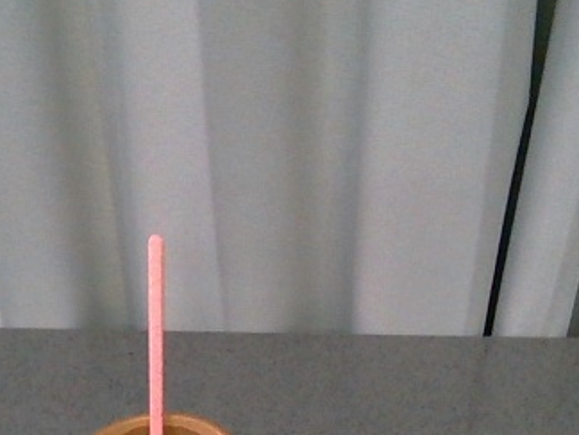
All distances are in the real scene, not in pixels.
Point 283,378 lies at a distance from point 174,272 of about 134 mm.
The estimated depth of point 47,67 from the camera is 551 mm.
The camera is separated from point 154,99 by 552 mm.
